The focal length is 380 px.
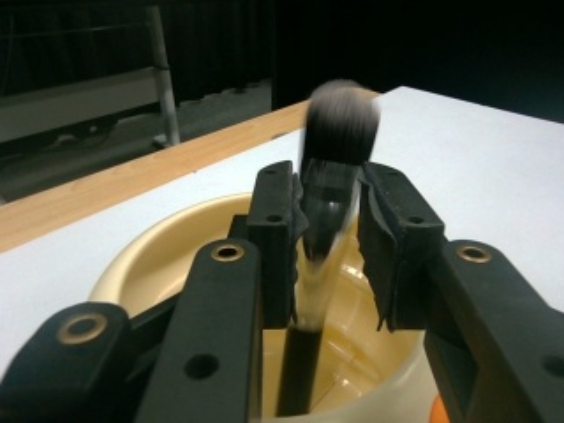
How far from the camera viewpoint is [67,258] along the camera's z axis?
0.258 m

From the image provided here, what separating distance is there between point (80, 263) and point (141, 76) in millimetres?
1586

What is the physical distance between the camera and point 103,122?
6.439ft

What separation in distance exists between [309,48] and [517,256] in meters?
1.209

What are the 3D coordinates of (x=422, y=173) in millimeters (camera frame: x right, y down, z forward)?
(135, -36, 362)

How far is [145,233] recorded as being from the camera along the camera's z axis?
11.8cm

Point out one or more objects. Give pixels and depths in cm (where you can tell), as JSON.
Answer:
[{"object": "cup", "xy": [147, 252], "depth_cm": 11.6}, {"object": "black makeup brush", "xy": [337, 113]}]

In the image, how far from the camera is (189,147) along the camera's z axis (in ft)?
1.453

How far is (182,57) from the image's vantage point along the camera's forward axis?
7.224 ft

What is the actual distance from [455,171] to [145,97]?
1603 millimetres

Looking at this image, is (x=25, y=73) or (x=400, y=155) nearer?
(x=400, y=155)

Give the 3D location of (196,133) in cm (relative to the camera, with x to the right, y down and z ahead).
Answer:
(-43.9, -40.5, 200.5)

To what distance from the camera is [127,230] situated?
284mm

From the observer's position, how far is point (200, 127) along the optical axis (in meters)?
2.068

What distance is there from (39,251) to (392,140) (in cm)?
34.8

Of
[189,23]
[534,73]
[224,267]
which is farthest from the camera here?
[189,23]

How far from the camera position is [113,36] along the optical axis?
5.049 ft

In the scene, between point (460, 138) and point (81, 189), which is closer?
point (81, 189)
